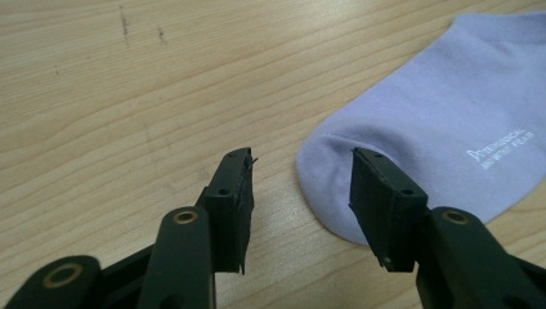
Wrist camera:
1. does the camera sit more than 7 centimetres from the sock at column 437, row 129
yes
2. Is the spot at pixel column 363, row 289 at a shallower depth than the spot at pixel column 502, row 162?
yes
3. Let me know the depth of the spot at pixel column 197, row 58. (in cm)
16.4 centimetres
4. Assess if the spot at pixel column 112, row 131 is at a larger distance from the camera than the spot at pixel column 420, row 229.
yes
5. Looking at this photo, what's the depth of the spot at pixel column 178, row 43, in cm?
17.0 centimetres
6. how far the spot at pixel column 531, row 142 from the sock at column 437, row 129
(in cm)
4.5 centimetres
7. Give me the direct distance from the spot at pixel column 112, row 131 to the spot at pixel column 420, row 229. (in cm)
14.5 centimetres
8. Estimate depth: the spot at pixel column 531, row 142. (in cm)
13.5 centimetres
